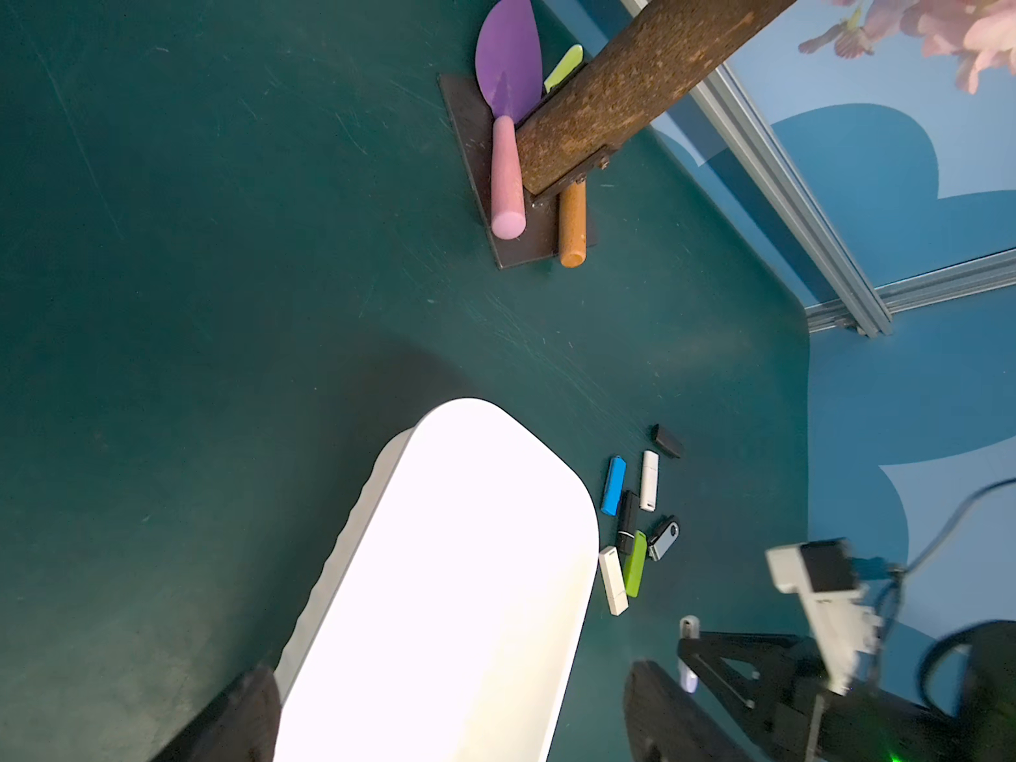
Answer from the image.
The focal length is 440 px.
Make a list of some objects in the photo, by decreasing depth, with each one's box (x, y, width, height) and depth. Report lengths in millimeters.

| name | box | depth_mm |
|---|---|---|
| white usb flash drive | [640, 451, 18, 61] | 442 |
| green usb flash drive | [623, 531, 24, 67] | 412 |
| blue usb flash drive | [601, 455, 25, 61] | 407 |
| white usb flash drive | [599, 546, 29, 70] | 393 |
| orange handled garden tool | [545, 44, 42, 224] | 370 |
| purple garden trowel | [475, 0, 68, 240] | 346 |
| wooden post | [517, 0, 277, 196] | 243 |

